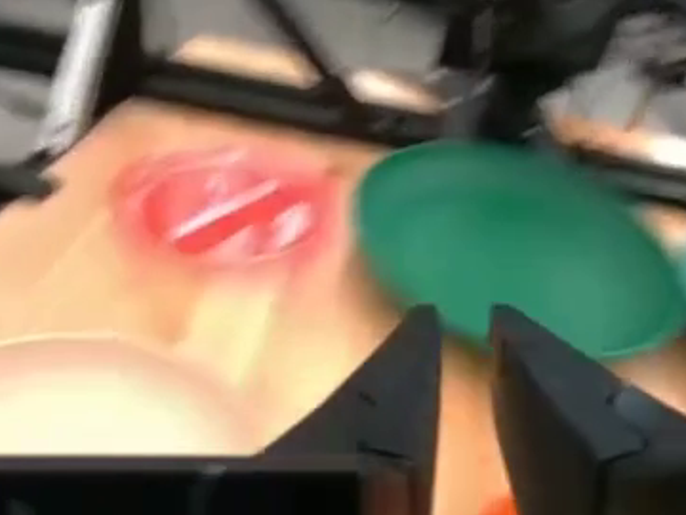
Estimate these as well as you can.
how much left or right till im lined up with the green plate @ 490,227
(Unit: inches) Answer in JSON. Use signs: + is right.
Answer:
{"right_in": 2}
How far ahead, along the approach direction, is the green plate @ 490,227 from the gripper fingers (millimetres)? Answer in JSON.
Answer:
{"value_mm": 375}
